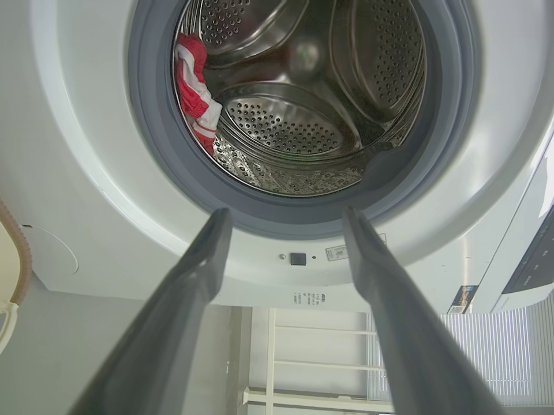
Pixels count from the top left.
I want the one farther from the camera, point (343,357) or point (500,94).
Options: point (343,357) | point (500,94)
point (343,357)
Give me the depth of point (52,36).
Options: 10 inches | 22 inches | 5 inches | 46 inches
10 inches
distance from camera to point (340,388)?
Options: 39 inches | 86 inches | 18 inches | 187 inches
86 inches
how much deeper in the frame is point (340,339) than point (95,86)
Options: 75 inches | 135 inches
75 inches
From where this photo was taken, how far away is point (515,117)?
Options: 2 inches | 10 inches | 21 inches | 5 inches
10 inches
Point (340,339) and point (500,94): distance?
Options: 89 inches | 128 inches
89 inches
Let me check the distance from point (340,388) to point (52,36).
Options: 38 inches | 62 inches | 101 inches
101 inches
